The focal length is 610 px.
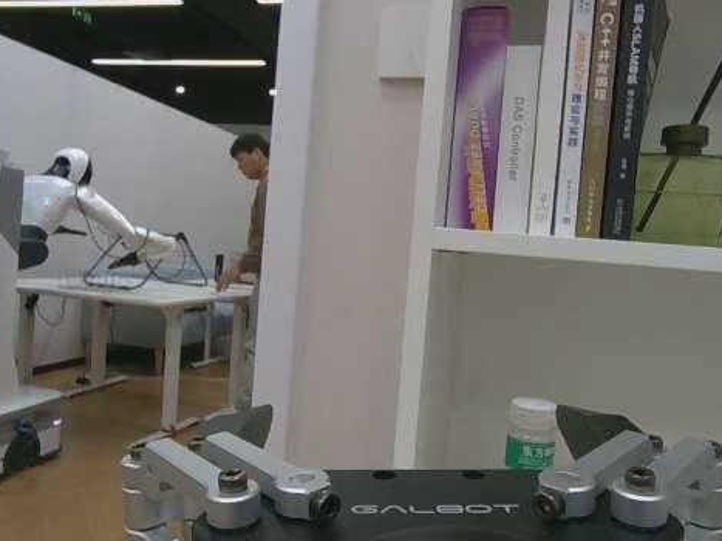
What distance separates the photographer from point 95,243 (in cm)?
391.5

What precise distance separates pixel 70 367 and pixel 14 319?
1902 millimetres

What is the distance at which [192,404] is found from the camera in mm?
3685

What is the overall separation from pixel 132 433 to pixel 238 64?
4.868 metres

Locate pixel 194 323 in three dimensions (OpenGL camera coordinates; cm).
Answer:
(-125.0, -39.9, -459.2)

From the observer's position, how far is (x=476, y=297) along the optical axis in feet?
2.391

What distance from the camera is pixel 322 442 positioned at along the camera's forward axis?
2.623ft

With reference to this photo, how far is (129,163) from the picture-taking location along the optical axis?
4724 mm

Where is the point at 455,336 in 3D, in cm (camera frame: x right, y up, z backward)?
(11.2, -7.8, -72.3)

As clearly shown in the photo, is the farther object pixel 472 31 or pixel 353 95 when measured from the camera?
pixel 353 95

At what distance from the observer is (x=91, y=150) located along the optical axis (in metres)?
4.361

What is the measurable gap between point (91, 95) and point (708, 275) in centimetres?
454.1

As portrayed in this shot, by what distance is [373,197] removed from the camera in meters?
0.773

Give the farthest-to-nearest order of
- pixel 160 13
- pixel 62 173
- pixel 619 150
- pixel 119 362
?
pixel 160 13 > pixel 119 362 > pixel 62 173 > pixel 619 150

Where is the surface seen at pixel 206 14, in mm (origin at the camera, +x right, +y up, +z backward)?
(-1688, 2796, -6707)

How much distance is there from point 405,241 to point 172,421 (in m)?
2.704

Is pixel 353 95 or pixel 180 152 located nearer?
pixel 353 95

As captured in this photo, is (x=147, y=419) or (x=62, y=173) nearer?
(x=62, y=173)

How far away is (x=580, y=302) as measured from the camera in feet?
2.289

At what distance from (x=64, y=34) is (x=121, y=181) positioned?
3.136 meters

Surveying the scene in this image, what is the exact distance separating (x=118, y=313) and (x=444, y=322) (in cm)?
401.9

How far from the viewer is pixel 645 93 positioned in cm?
52.5

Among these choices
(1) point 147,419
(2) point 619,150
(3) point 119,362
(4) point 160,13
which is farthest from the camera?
(4) point 160,13
